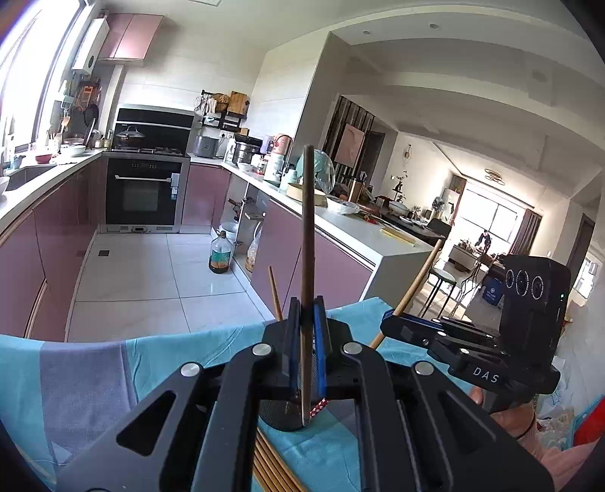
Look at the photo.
- Find which of point (x=185, y=274) and point (x=459, y=131) lies farther from the camera.
- Point (x=459, y=131).
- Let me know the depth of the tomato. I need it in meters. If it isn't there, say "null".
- null
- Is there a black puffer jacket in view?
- No.
- Locate a bottle and estimate the distance from the camera (meters). If it isn't there, say "null".
- (x=220, y=256), 1.8 m
